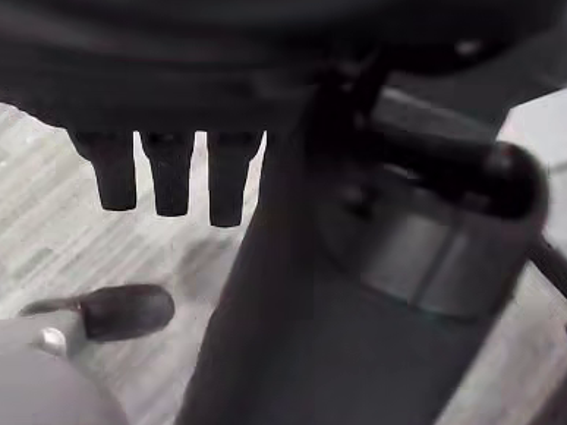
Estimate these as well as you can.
measured depth of the spot at (413, 352) ... 7.4 cm
nearer the camera, the spot at (81, 236) or the spot at (293, 148) ... The spot at (293, 148)
the spot at (437, 302) distance to camera ... 6.6 cm
d(the spot at (81, 236), the spot at (330, 255)) ... 60.5 cm
distance camera to the spot at (325, 22) ... 5.1 cm
